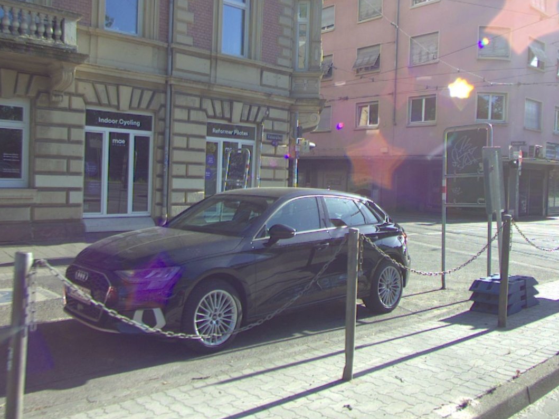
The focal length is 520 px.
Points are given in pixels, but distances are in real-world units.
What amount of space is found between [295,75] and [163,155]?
17.7 feet

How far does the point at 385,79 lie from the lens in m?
30.0

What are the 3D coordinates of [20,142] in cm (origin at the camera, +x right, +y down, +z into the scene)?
(-574, -142, 1103)

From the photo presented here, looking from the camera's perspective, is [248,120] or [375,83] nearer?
[248,120]

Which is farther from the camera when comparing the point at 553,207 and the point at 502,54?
the point at 553,207

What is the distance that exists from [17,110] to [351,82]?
2373 cm

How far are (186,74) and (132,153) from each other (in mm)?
2468

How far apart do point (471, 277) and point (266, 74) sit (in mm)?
8718

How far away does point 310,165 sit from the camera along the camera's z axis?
3448 centimetres

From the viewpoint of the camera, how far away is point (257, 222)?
5143 millimetres

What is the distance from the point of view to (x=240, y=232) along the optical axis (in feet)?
16.6

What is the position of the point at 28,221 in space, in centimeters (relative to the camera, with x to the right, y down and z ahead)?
(-550, 26, 1098)

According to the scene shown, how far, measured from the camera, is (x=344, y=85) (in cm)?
3218

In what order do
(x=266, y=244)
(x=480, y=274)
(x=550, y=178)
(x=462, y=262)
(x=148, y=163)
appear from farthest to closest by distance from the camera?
(x=550, y=178), (x=148, y=163), (x=462, y=262), (x=480, y=274), (x=266, y=244)

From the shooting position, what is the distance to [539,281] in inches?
310

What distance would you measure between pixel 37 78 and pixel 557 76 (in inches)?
1143

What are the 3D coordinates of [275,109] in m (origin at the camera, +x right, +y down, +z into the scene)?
(-0.16, -2.89, 15.61)

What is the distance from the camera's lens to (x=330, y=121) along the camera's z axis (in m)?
33.3

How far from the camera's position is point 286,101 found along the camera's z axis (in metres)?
15.9

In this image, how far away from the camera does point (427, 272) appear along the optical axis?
30.8 ft

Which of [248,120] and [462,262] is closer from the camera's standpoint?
[462,262]

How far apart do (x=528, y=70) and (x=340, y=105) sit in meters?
9.99

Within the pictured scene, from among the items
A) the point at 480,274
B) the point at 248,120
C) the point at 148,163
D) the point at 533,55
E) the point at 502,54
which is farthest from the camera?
the point at 533,55
